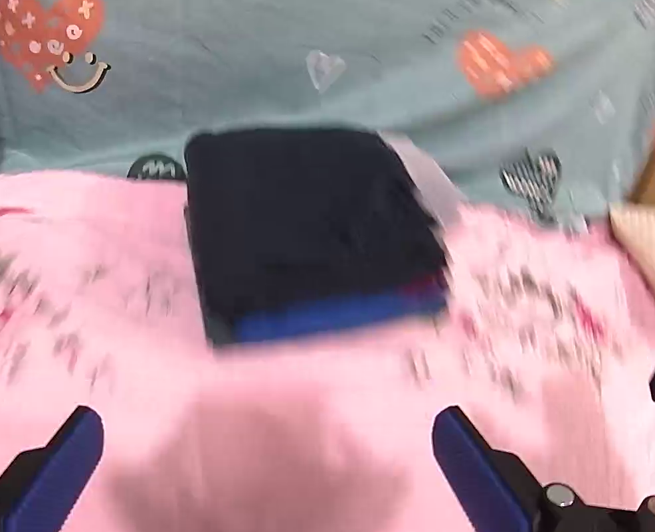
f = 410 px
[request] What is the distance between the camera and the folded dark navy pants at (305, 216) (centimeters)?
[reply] 30.7 cm.
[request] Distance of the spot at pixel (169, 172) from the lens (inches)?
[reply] 17.9 in.
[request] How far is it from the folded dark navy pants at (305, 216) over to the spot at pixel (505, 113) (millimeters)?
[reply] 432 mm.
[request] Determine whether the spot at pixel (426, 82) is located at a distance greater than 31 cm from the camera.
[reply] Yes.
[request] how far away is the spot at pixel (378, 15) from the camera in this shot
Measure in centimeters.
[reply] 43.1 cm.
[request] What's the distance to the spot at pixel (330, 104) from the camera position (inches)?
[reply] 19.1 in.
